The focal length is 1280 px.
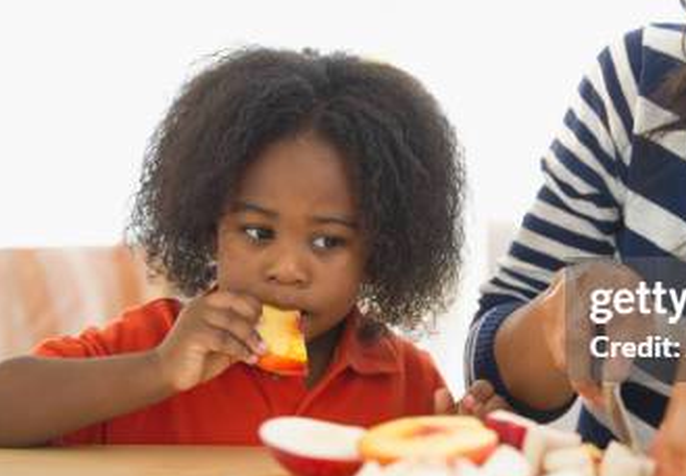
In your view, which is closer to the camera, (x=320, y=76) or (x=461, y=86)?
(x=320, y=76)

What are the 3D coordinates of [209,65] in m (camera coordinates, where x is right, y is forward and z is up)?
(-0.19, 1.79, 0.24)

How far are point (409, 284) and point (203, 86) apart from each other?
0.38 m

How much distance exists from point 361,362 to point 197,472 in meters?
0.46

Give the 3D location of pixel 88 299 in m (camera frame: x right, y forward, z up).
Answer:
(-0.83, 4.30, -0.20)

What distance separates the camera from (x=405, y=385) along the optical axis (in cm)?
161

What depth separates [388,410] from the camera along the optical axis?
1.57 meters

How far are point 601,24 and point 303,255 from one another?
18.7ft

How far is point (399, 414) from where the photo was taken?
5.17 ft

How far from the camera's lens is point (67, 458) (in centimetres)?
122

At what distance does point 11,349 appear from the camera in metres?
4.21

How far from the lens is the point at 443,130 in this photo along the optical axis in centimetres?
172

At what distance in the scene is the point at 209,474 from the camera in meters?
1.11

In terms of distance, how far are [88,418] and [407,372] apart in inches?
17.5

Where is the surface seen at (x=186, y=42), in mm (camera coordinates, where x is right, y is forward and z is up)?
(-1033, 8515, 1292)

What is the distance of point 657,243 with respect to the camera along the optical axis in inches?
54.1

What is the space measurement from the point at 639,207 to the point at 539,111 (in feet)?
20.5

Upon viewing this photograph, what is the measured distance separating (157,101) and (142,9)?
2.02 feet

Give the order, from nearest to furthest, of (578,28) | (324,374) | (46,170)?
(324,374) < (578,28) < (46,170)

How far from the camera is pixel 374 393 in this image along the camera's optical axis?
1572mm

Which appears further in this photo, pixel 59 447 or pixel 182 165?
pixel 182 165

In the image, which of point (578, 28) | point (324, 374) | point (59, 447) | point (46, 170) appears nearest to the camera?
point (59, 447)

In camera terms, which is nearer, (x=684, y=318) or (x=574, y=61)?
(x=684, y=318)
